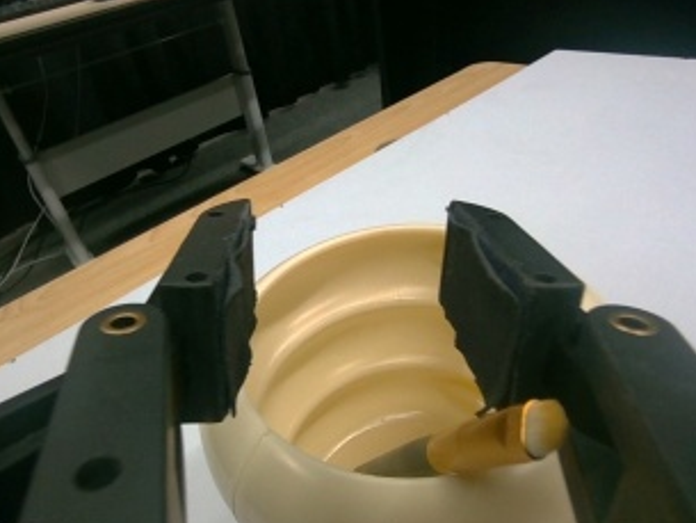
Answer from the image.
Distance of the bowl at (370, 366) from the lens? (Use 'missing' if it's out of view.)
7.0 inches

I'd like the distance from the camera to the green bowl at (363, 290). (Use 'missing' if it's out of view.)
missing

